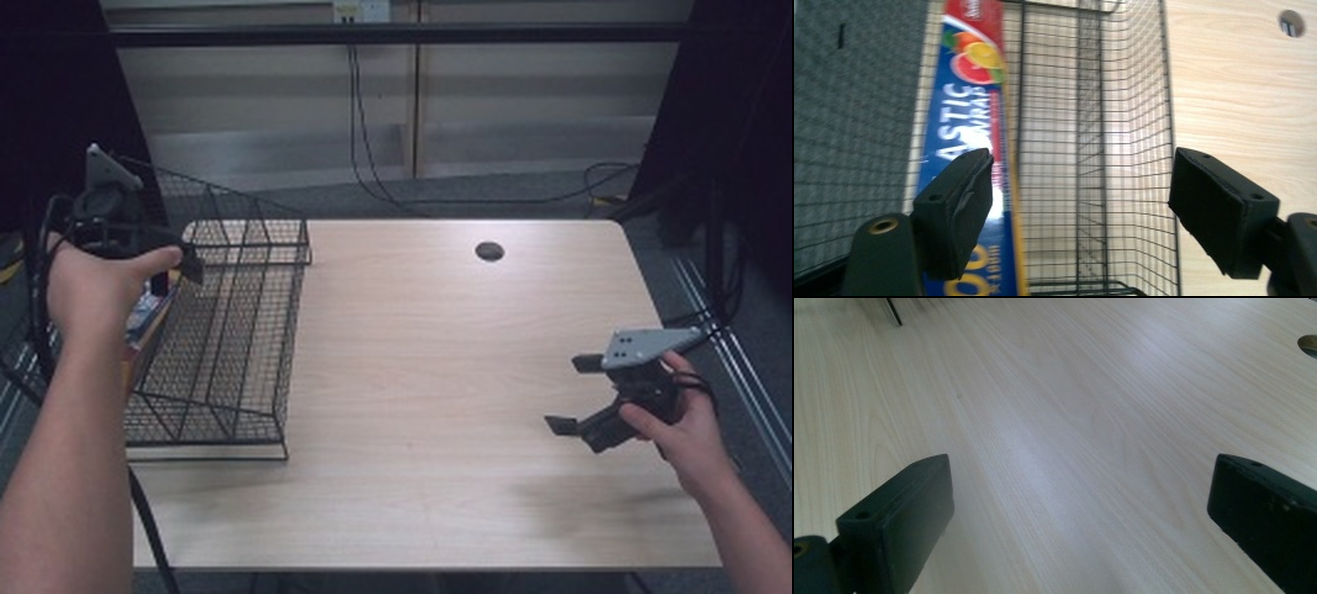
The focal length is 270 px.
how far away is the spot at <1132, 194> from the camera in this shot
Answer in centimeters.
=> 33.8
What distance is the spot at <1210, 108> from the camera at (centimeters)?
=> 37.8
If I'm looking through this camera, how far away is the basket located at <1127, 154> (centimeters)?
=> 34.6
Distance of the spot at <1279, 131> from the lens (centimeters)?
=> 39.1
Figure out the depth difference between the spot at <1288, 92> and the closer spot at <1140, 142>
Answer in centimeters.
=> 5.3
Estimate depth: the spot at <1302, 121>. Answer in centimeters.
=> 40.1
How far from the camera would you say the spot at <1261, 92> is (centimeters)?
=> 39.7
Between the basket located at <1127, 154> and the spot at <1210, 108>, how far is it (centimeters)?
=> 14.5
